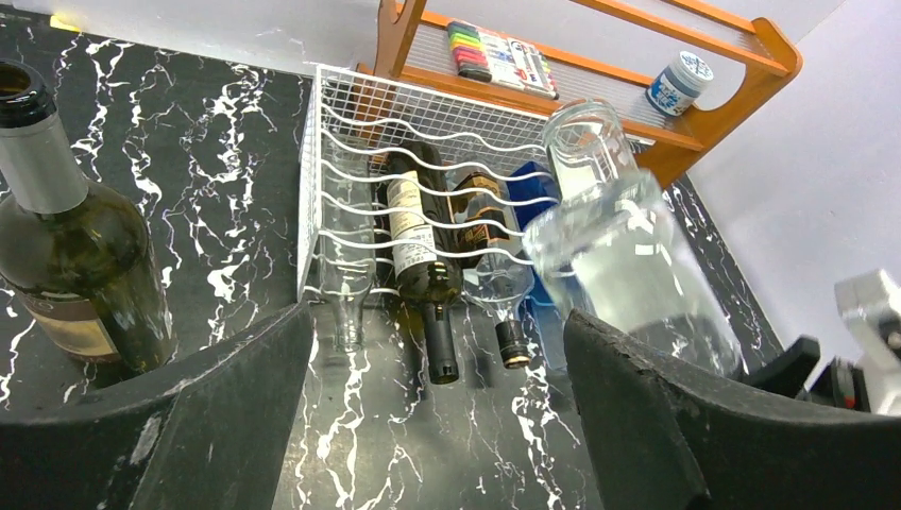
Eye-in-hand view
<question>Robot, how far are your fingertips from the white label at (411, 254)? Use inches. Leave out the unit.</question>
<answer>13</answer>
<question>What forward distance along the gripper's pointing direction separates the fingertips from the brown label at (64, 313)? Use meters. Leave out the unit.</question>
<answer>0.06</answer>
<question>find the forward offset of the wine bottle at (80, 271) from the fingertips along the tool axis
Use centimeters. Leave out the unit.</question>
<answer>7</answer>
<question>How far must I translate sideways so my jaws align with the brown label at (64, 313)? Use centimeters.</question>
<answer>left 22</answer>
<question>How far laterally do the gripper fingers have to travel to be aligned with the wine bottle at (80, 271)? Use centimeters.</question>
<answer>left 19</answer>
